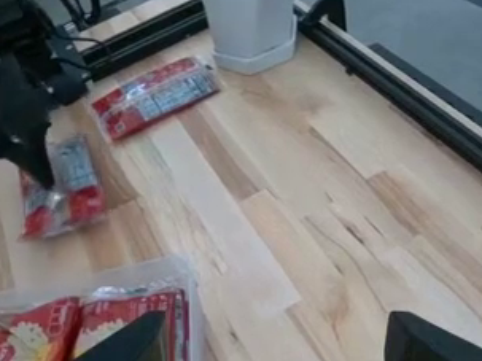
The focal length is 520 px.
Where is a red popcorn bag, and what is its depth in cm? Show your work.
Pixel: (167, 89)
Edge pixels: (101, 122), (209, 68)
Size in pixels = sqrt((209 - 101)**2 + (122 - 68)**2) = 121 px
Physical size ~ 17.5 cm
Depth = focal length * physical size / size in pixels = 520 * 17.5 / 121 = 75.2 cm
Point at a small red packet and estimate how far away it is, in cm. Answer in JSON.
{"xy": [26, 339], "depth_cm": 44.7}
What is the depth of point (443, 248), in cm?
48.1
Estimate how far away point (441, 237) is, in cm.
48.9
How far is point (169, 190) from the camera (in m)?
0.619
